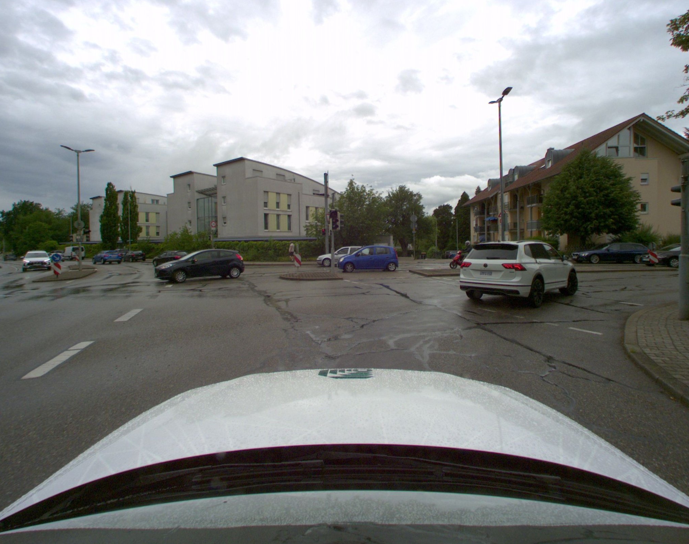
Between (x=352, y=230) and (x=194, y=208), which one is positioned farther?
(x=194, y=208)

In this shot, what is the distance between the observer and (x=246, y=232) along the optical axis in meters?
41.7

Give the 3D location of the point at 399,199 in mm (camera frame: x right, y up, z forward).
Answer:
(8469, 11196, 50552)

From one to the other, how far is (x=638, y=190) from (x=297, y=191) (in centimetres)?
3743

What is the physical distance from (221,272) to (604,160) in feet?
102

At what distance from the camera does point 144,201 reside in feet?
220

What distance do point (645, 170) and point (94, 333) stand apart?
42.7 m

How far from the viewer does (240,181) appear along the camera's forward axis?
41.6m

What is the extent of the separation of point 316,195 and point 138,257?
24.6 meters

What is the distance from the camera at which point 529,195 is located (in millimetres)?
37660

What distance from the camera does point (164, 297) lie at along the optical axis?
34.6 ft

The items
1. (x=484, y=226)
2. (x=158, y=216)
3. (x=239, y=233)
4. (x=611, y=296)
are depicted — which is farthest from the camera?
(x=158, y=216)

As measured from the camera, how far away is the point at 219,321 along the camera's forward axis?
23.0 ft

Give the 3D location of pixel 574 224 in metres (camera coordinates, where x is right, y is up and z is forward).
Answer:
(19.01, 3.93, 27.28)

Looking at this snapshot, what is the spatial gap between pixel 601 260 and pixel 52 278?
3553 cm

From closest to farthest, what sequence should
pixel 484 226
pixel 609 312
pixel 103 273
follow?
1. pixel 609 312
2. pixel 103 273
3. pixel 484 226

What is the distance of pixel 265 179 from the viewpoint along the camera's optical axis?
133ft

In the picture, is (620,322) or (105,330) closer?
(105,330)

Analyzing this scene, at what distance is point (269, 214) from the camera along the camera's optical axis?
41482 mm

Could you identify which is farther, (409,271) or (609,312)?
(409,271)

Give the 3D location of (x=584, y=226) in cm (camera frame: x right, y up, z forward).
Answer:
(1928, 365, 2654)

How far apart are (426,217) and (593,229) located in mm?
24954

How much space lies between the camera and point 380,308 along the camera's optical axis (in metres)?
8.35
